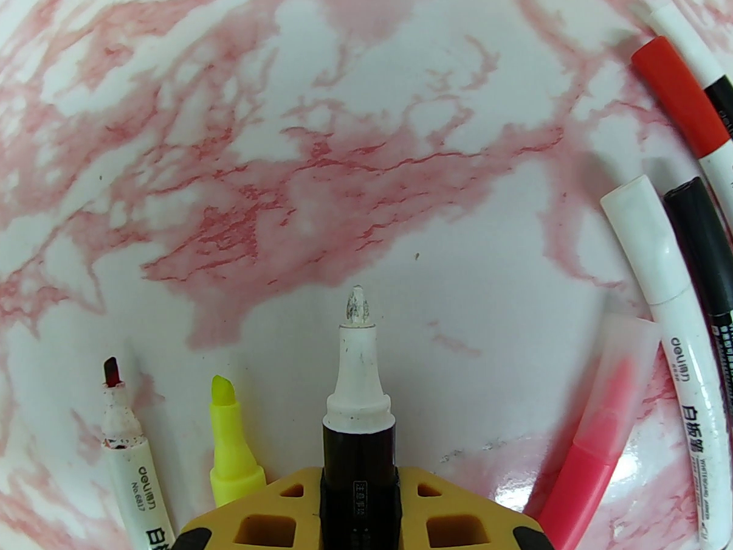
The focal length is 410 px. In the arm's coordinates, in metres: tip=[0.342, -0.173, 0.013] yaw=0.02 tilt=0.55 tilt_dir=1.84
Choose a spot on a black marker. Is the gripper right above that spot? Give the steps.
Black marker: pixel (358, 437)
Going straight down, the gripper lands at: (342, 459)
Offset right in the picture ≈ 0.007 m
Offset up in the picture ≈ 0.016 m
Picture right, in the arm's axes = (cos(yaw), sin(yaw)) = (cos(0.02), sin(0.02)) = (1.000, 0.020)
Picture up, in the arm's axes = (-sin(yaw), cos(yaw)) = (-0.020, 1.000)
Move = offset right × picture right + offset up × picture up = 0.007 × (1.000, 0.020) + 0.016 × (-0.020, 1.000) = (0.007, 0.016) m
Target = tip + move = (0.342, -0.173) + (0.007, 0.016) = (0.349, -0.157) m
Length of the move = √(0.007² + 0.016²) = 0.017 m
Lined up (within 0.02 m)? 0.017 < 0.02, so yes
